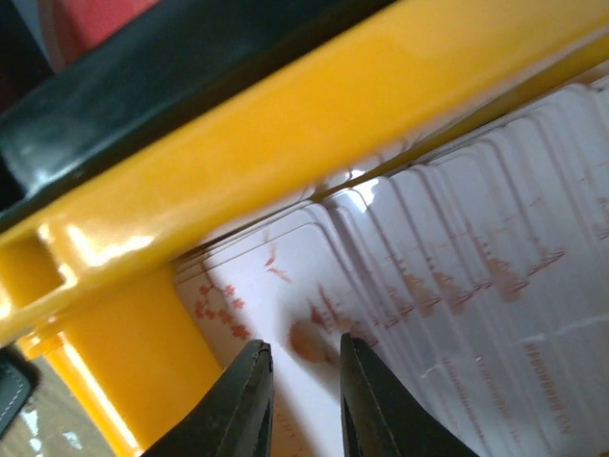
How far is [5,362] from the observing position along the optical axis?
0.136 metres

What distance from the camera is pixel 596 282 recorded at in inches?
3.42

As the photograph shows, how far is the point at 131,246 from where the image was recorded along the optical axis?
36mm

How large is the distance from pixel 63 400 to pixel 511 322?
0.153 meters

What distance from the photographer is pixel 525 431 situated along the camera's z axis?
0.096m

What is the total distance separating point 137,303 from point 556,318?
4.07 inches

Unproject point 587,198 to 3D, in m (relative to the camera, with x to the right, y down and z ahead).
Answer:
(0.064, -0.007, 0.084)

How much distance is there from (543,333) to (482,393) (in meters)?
0.021

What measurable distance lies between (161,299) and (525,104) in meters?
0.103

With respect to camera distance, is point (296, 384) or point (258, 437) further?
point (296, 384)

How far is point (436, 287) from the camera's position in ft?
0.302

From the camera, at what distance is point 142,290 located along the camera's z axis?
0.321 ft

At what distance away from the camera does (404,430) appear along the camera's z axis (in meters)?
0.055

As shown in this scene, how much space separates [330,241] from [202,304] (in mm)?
43

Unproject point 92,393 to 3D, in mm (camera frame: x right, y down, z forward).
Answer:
(-47, 36, 82)

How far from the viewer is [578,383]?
0.302 feet

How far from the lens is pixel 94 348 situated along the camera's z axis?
0.083 meters

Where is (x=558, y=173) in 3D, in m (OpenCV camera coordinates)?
(0.057, -0.012, 0.084)

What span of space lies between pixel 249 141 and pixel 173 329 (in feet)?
0.276
